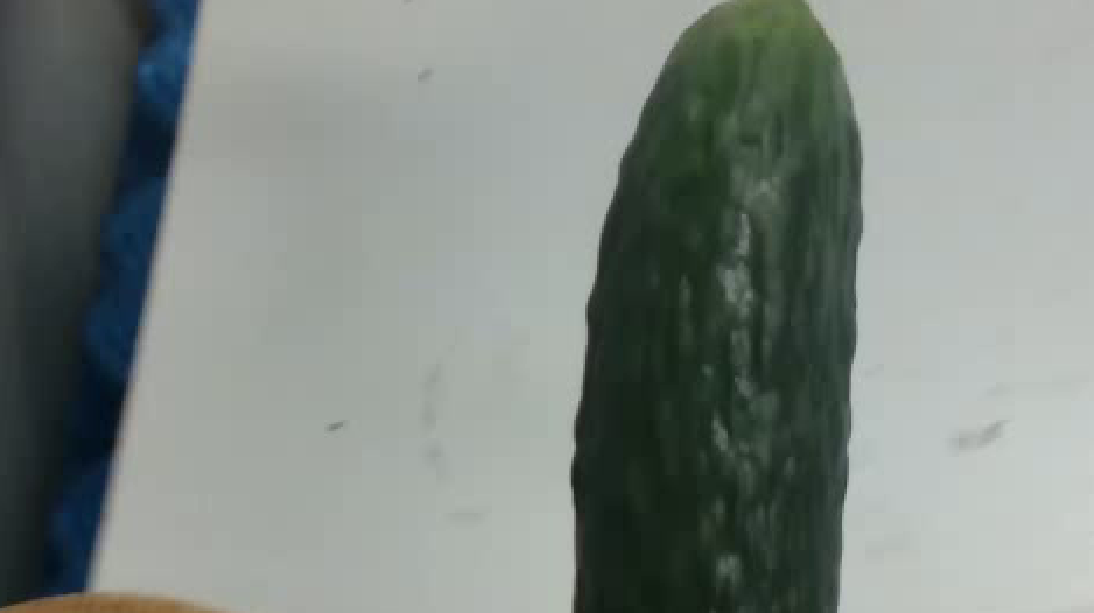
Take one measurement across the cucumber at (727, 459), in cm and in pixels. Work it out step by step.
Physical size: about 3.1 cm
Edges: (577, 455), (845, 463)
Apparent size = sqrt((845 - 577)^2 + (463 - 455)^2) = 268 px
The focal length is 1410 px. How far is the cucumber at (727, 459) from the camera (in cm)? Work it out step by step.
Depth = focal length * physical size / apparent size = 1410 * 3.1 / 268 = 16.3 cm
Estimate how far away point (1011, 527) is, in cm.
41.7
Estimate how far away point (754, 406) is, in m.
0.16
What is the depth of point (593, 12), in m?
0.49
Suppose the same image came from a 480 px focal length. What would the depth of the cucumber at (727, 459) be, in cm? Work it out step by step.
Depth = focal length * physical size / apparent size = 480 * 3.1 / 268 = 5.6 cm
